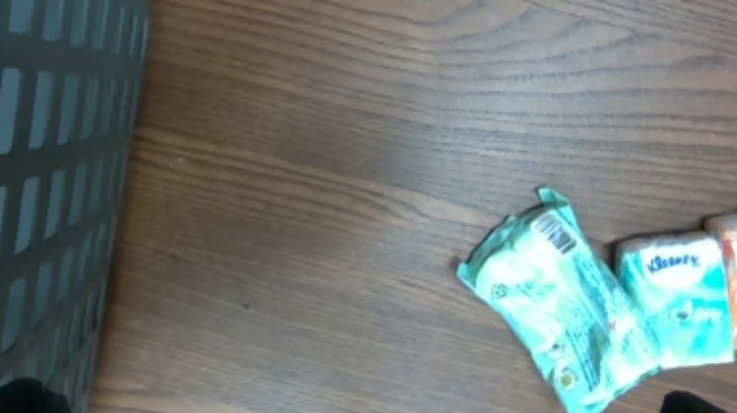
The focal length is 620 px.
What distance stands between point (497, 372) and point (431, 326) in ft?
0.172

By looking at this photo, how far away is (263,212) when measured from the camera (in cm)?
37.6

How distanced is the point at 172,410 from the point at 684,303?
0.319 metres

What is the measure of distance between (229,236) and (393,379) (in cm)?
13.7

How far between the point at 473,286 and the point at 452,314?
2.8 centimetres

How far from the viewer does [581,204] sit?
378 mm

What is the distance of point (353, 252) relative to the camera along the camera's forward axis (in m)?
0.381

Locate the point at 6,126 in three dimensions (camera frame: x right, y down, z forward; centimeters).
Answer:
(-10.6, -2.4, 17.8)

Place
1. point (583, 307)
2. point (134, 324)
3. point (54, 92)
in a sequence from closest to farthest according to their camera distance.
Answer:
point (54, 92) → point (583, 307) → point (134, 324)

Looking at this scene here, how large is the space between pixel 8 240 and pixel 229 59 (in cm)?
19.6

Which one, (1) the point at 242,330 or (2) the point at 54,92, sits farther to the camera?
(1) the point at 242,330

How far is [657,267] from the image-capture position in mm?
357

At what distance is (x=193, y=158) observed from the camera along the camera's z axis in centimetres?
37.1

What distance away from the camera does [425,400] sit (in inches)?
15.59

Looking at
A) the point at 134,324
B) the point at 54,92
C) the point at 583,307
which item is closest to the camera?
the point at 54,92

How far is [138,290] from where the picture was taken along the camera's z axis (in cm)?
38.2

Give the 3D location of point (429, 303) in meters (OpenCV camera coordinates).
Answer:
(0.038, 0.060, 0.386)

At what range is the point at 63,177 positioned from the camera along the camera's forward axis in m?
0.240

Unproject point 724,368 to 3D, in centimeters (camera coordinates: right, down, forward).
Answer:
(22.6, 10.2, 39.5)

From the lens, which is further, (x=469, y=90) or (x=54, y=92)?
(x=469, y=90)

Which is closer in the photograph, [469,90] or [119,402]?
[469,90]

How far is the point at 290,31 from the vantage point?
360mm

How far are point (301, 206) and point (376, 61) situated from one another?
0.318 ft
